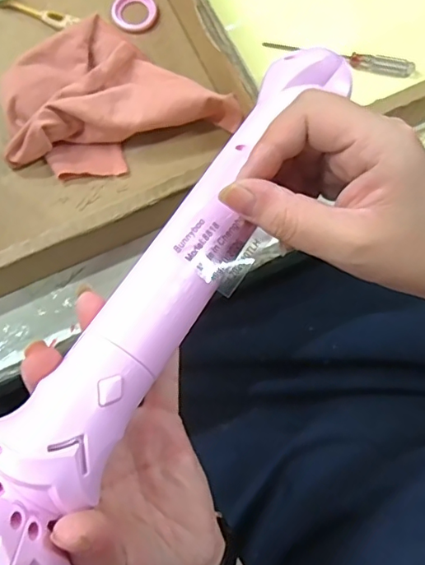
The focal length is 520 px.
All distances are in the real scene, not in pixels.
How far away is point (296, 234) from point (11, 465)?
140 millimetres

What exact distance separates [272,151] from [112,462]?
16.0 cm

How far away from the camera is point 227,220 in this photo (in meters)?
0.234

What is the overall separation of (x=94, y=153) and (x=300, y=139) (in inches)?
9.18

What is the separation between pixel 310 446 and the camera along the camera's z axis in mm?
420

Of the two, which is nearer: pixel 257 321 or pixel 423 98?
pixel 423 98

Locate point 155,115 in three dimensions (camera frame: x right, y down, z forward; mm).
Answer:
(-42, -123, 384)

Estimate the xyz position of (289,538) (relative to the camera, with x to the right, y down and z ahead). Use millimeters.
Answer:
(52, 174, 357)

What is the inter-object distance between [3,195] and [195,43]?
0.654 feet

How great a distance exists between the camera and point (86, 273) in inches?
15.54

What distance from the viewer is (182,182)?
35.6 centimetres

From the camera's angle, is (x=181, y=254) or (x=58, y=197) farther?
(x=58, y=197)

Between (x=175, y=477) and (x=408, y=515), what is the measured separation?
0.128 m

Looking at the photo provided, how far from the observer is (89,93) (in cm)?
39.2

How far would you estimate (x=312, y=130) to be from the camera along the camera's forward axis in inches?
8.32

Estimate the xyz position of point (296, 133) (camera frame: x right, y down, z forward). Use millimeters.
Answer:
(34, -60, 212)

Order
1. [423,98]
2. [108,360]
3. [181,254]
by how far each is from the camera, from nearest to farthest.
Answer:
[108,360], [181,254], [423,98]

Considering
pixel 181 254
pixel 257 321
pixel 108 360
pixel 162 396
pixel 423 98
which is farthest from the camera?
pixel 257 321

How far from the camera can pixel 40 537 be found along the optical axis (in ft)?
0.578

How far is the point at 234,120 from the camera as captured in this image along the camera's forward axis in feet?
1.310

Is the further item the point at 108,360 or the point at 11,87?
the point at 11,87

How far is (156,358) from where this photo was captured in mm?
217

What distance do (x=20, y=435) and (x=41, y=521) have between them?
1.21 inches
